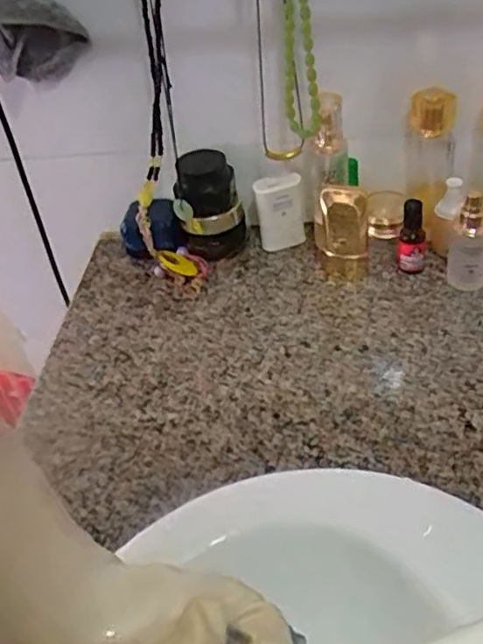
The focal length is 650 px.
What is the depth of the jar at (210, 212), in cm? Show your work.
Edge pixels: (194, 150), (222, 259)
True span ~ 13.3 cm
Apparent span = sqrt((222 - 194)**2 + (259 - 150)**2) = 113 px
Depth = focal length * true span / apparent span = 650 * 13.3 / 113 = 76.5 cm
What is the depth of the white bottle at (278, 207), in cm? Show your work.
Edge pixels: (275, 176), (287, 249)
True span ~ 8.7 cm
Apparent span = sqrt((287 - 275)**2 + (249 - 176)**2) = 74 px
Depth = focal length * true span / apparent span = 650 * 8.7 / 74 = 76.4 cm
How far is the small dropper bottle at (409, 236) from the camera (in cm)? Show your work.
Edge pixels: (417, 199), (408, 273)
True span ~ 8.3 cm
Apparent span = sqrt((417 - 408)**2 + (273 - 199)**2) = 75 px
Depth = focal length * true span / apparent span = 650 * 8.3 / 75 = 71.9 cm
